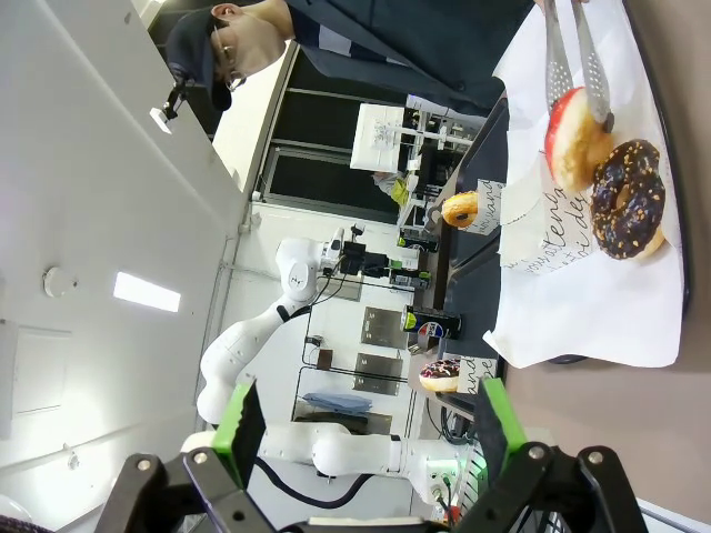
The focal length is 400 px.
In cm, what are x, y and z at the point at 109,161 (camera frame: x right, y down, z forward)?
(-165.8, -75.8, 227.5)

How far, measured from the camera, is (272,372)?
455.0 centimetres

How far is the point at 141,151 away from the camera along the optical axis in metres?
2.591

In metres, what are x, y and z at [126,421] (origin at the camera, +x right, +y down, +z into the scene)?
(-1.871, 1.195, 2.746)

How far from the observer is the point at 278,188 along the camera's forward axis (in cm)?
469.4

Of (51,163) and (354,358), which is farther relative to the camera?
(354,358)

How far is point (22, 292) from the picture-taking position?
169.3cm

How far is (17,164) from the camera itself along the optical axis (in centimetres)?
151.2

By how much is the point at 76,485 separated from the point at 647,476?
3199 mm

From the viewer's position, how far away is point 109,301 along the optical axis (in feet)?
8.239

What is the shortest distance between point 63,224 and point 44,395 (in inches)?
42.09

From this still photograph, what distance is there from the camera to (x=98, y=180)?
2.214m

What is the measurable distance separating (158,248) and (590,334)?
331.3 centimetres

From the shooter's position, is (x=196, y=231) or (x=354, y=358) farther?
(x=354, y=358)

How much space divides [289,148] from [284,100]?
630 millimetres

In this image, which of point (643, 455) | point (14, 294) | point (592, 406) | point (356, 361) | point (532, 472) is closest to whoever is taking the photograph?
point (532, 472)

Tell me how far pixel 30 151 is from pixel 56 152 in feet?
0.671

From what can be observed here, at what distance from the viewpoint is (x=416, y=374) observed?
3.622 ft

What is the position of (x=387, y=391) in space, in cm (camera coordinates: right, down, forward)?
(39.2, 149.1, 497.0)

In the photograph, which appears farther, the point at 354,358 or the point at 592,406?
the point at 354,358

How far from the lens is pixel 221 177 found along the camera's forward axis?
3868 mm

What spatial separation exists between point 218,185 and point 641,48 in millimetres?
4007

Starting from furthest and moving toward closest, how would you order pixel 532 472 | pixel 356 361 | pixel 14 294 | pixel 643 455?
1. pixel 356 361
2. pixel 14 294
3. pixel 643 455
4. pixel 532 472
